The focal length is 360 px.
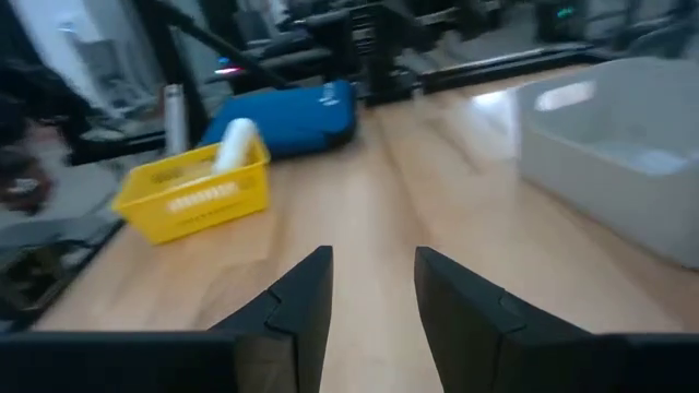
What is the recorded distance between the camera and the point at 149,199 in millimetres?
336

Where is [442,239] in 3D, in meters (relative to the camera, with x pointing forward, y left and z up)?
(0.290, -0.079, -0.033)

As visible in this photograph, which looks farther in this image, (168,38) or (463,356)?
(168,38)

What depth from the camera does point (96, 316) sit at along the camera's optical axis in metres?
0.290

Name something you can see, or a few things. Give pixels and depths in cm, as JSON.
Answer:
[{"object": "yellow basket", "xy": [197, 187], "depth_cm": 34.8}]

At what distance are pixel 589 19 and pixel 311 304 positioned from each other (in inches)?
194.02

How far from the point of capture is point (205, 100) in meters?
0.682

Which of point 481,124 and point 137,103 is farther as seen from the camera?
point 137,103

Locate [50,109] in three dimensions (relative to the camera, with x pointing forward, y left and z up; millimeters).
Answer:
(639, 539, 162)

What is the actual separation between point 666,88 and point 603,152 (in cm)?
7.1

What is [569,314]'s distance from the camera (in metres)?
0.207

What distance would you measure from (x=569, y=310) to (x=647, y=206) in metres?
0.087

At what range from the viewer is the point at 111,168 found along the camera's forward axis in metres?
0.715

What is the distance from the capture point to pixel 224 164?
0.391 meters

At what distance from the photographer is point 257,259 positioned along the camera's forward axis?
1.031ft

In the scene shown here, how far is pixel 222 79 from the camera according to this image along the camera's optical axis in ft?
3.133

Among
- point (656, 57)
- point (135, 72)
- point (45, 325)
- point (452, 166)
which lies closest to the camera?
point (45, 325)

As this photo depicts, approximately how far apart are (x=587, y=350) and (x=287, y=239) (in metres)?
0.301
